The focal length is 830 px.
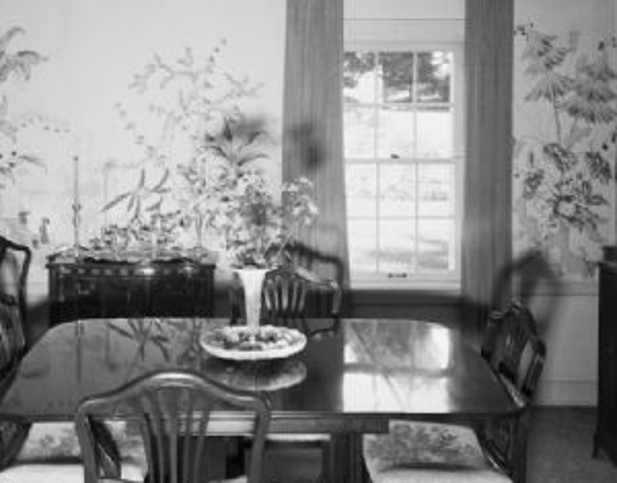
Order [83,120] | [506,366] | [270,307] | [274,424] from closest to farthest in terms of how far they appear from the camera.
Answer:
[274,424]
[506,366]
[270,307]
[83,120]

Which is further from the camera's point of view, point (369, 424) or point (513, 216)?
point (513, 216)

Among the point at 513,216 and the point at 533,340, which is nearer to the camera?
the point at 533,340

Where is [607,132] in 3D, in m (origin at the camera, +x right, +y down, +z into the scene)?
(1.95, -0.73, 5.61)

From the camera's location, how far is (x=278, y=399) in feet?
9.29

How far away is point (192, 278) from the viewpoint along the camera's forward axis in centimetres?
494

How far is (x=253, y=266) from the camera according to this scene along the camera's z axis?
3.42 meters

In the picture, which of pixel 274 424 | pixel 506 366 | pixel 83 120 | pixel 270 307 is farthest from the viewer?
pixel 83 120

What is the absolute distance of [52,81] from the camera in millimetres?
5196

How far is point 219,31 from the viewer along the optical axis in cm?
526

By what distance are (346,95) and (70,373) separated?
3052 millimetres

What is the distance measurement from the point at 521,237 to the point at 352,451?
2.85 m

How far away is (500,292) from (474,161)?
86 cm

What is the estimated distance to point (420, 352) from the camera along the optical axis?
352 centimetres

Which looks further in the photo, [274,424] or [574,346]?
[574,346]

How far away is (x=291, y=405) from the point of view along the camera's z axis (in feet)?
9.12

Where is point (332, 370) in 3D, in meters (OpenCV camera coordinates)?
(0.08, 0.48, 3.20)

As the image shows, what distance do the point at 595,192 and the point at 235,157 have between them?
93.5 inches

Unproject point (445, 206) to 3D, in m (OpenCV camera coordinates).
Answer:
(0.91, -0.24, 5.71)

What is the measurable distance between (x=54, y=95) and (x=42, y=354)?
2.40 metres

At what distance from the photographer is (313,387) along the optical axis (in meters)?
2.98

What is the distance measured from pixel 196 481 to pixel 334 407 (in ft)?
1.71

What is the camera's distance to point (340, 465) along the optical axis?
3276mm
